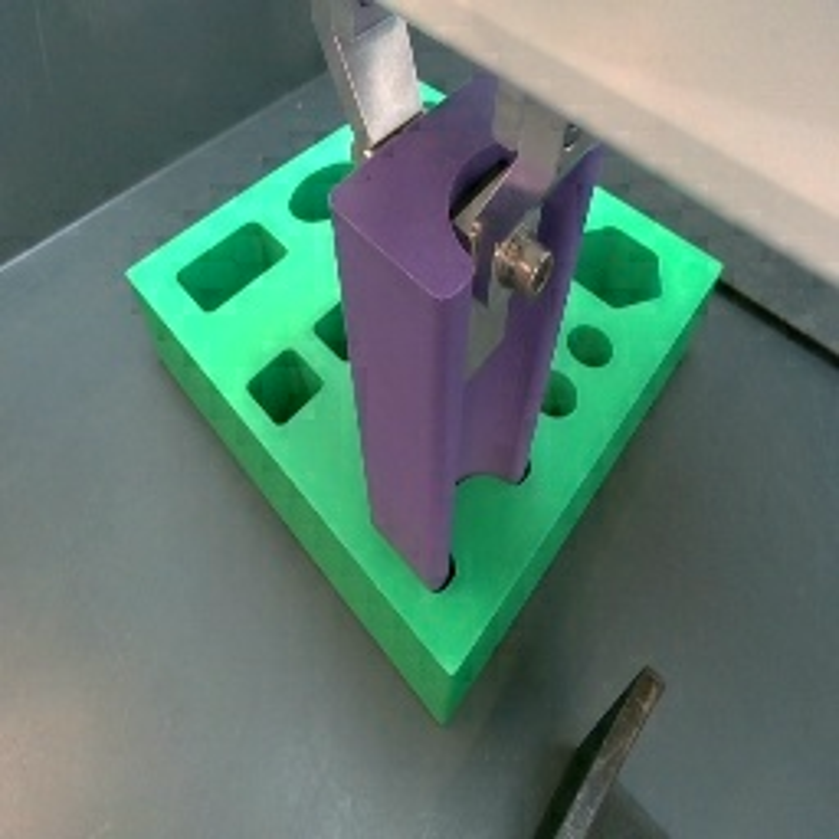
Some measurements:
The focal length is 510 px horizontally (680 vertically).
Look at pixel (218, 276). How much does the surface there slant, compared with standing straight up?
~6°
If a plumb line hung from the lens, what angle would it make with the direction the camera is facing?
~38°
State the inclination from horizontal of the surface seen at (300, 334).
~0°
